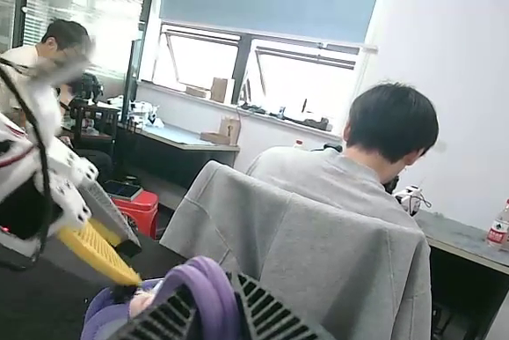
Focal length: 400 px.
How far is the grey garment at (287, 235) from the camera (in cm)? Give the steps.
True size ≈ 57.7 cm
Edge pixels: (193, 184), (430, 313)
Size in the image = sqrt((430 - 193)^2 + (313 - 184)^2) = 270 px
Depth = focal length * true size / size in the image = 400 * 57.7 / 270 = 85.5 cm
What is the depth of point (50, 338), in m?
0.504
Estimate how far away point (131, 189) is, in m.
2.241
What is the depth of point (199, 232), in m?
0.899
